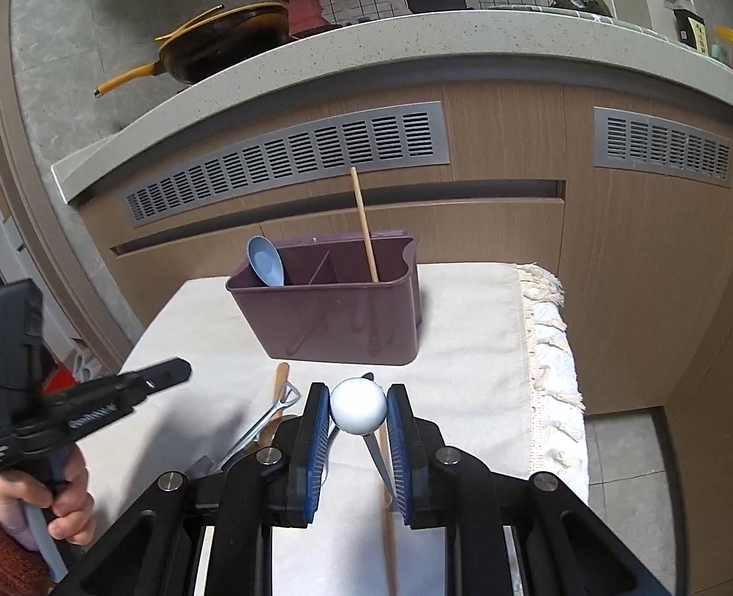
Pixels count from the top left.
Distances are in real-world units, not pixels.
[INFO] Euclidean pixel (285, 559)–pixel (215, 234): 19.1 inches.
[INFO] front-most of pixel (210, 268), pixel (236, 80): Pixel (236, 80).
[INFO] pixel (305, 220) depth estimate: 18.1 inches.
